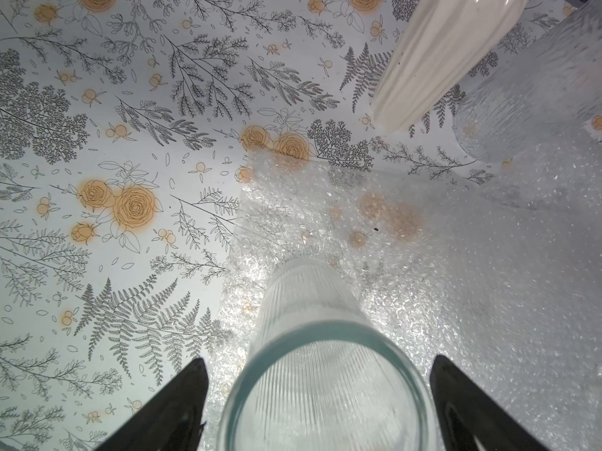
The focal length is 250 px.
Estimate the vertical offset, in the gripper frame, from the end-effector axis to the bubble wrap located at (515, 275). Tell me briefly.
You'd move 9.1 cm down.
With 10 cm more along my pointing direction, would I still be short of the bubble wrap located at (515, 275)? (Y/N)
Y
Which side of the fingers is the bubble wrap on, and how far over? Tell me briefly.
Roughly 22.8 cm to the right for the bubble wrap.
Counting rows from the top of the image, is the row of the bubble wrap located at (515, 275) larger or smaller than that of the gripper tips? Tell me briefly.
The row number is smaller for the bubble wrap located at (515, 275).
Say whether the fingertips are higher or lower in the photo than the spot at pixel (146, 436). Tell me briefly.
The fingertips are higher in the photo.
